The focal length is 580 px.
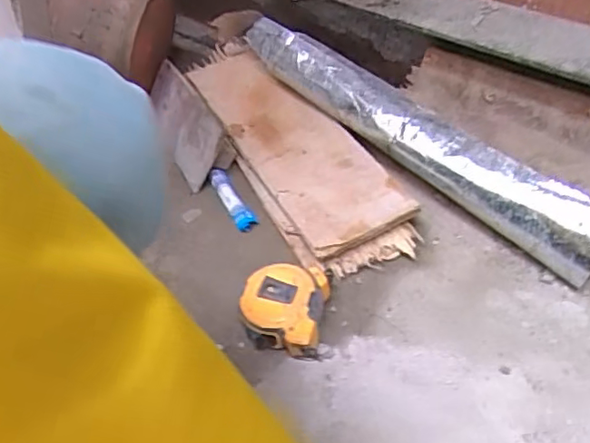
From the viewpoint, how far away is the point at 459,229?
1.977ft

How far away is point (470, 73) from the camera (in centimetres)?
62.1

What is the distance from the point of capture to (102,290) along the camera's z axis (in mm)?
153

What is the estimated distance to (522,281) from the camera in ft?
1.83

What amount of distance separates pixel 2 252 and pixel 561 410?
1.521 feet

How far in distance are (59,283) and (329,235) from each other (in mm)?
431

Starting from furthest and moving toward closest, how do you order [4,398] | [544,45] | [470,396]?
[544,45]
[470,396]
[4,398]

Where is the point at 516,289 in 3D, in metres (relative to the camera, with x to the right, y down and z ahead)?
(0.213, 0.065, 0.554)

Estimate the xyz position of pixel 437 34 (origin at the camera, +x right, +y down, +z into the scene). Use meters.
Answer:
(0.149, -0.195, 0.603)

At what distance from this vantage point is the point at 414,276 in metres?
0.57

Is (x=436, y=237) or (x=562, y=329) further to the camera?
(x=436, y=237)

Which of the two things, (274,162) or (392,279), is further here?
(274,162)

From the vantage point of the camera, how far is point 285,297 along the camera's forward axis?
1.691ft

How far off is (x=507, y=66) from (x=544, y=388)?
0.32 m

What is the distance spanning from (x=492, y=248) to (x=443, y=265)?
5.4 cm

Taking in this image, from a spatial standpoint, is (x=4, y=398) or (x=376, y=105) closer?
(x=4, y=398)

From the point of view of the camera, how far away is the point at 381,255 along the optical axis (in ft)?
1.91

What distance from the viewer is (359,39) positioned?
0.72m

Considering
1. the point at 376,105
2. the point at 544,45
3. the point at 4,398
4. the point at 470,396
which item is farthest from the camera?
the point at 376,105

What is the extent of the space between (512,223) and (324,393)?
9.53 inches

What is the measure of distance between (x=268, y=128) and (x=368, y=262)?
0.688 ft

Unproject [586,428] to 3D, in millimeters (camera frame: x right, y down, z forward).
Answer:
(231, 163, 456)

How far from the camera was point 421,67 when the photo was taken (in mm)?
651
